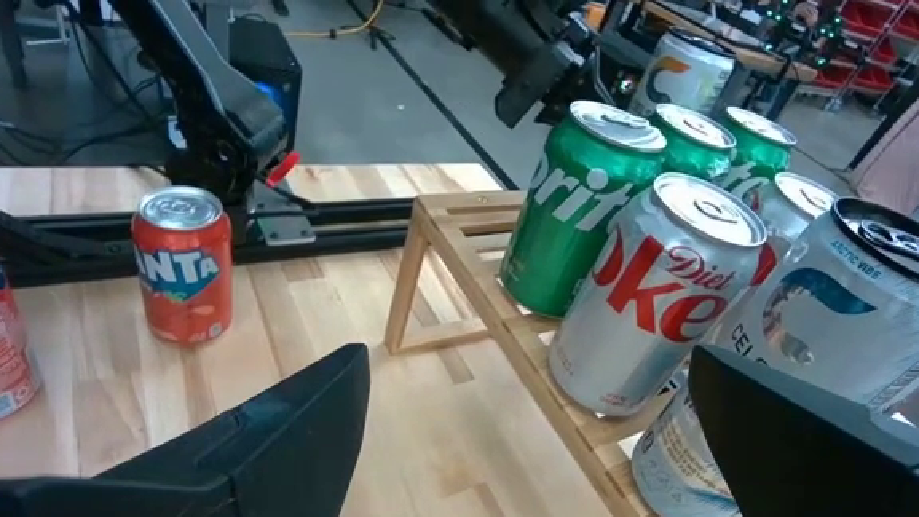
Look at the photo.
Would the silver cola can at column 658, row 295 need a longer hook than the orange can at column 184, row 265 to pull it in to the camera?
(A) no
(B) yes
A
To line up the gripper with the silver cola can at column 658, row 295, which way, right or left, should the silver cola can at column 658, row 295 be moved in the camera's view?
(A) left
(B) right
A
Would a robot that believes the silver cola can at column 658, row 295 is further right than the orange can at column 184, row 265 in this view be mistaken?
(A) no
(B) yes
A
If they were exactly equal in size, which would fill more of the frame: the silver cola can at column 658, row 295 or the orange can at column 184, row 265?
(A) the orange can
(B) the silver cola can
B
